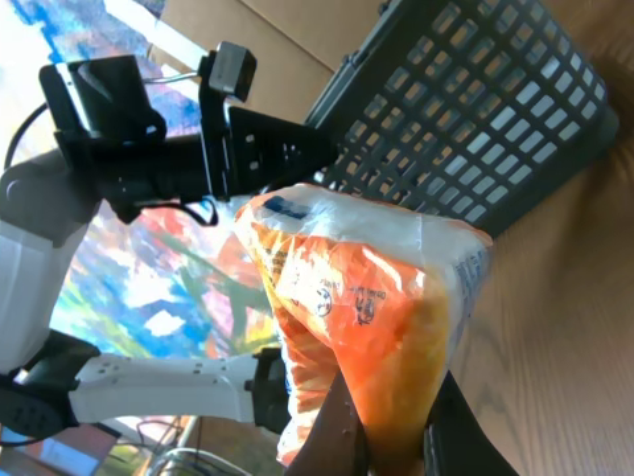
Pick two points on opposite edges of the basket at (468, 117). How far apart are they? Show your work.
True span ≈ 30.4 cm
Edges: (341, 68), (608, 145)
Span in the image = sqrt((608 - 341)^2 + (145 - 68)^2) = 278 px
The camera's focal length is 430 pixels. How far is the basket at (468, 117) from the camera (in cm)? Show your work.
Distance from the camera = focal length * true span / span in the image = 430 * 30.4 / 278 = 47.0 cm
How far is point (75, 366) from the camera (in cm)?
47.0
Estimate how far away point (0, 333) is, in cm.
41.1
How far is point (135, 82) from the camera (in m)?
0.35
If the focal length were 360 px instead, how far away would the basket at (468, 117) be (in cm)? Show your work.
Distance from the camera = focal length * true span / span in the image = 360 * 30.4 / 278 = 39.4 cm
